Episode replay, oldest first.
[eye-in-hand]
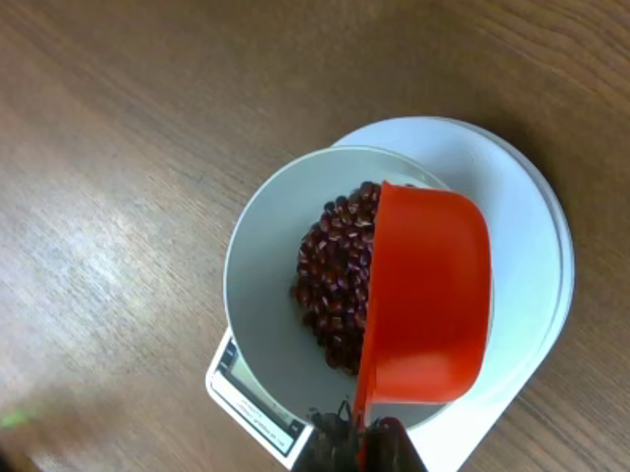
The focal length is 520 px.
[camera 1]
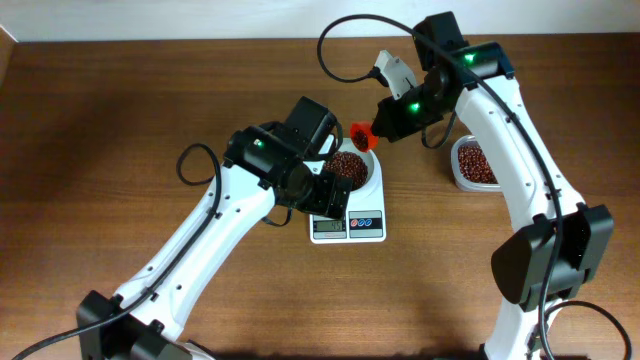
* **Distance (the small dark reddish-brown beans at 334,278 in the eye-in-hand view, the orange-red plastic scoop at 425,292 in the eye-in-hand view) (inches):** 5.1
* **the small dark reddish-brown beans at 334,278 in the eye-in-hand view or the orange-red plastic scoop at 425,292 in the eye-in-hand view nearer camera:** orange-red plastic scoop
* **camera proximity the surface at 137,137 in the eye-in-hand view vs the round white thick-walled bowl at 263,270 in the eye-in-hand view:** round white thick-walled bowl at 263,270 in the eye-in-hand view
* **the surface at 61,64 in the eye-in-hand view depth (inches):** 16.4
